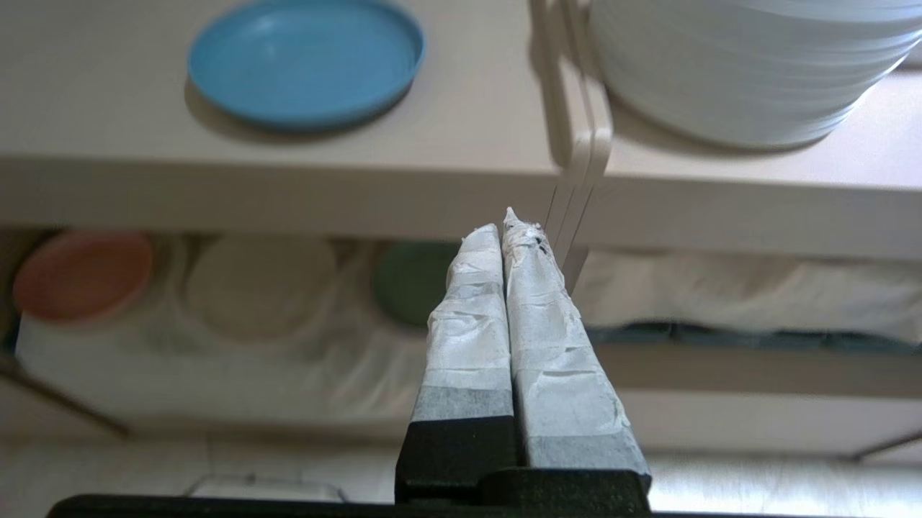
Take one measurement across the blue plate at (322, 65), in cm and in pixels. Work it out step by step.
Real size ≈ 19.1 cm
Opposite edges: (188, 65), (419, 65)
Size in pixels = 419 − 188 = 231 px
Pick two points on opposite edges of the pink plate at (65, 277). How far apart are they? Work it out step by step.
Real size ≈ 21.2 cm
Opposite edges: (15, 277), (150, 277)
Size in pixels = 150 − 15 = 135 px
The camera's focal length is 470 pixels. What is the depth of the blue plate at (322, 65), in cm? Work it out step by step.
Depth = focal length × real size ÷ size in pixels = 470 × 19.1 ÷ 231 = 38.9 cm
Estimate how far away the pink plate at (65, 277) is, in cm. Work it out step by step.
Depth = focal length × real size ÷ size in pixels = 470 × 21.2 ÷ 135 = 73.8 cm
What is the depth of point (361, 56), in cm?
42.4
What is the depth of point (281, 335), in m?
0.742
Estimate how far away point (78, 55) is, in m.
0.405
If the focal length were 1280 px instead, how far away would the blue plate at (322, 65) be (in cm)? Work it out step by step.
Depth = focal length × real size ÷ size in pixels = 1280 × 19.1 ÷ 231 = 105.8 cm
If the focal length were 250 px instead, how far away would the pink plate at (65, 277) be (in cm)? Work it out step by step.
Depth = focal length × real size ÷ size in pixels = 250 × 21.2 ÷ 135 = 39.3 cm
